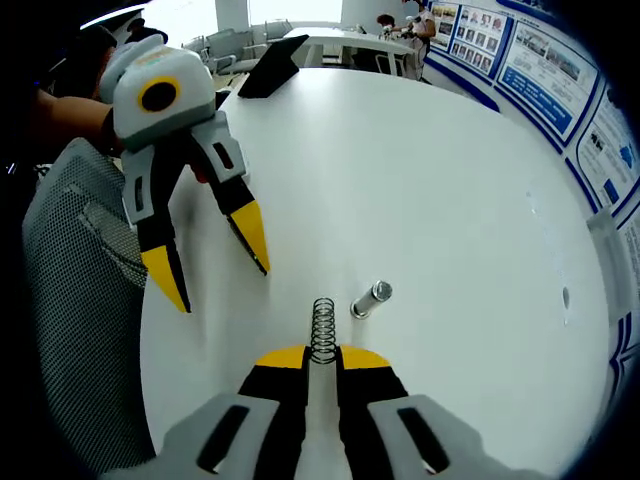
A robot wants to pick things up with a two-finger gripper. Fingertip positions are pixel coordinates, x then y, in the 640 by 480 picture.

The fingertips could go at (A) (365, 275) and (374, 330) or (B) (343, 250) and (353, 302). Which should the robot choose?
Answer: A

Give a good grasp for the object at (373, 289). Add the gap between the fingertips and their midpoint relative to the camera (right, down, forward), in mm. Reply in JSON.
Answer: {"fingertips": [[367, 278], [369, 327]], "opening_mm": 34, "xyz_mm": [30, 38, 137]}

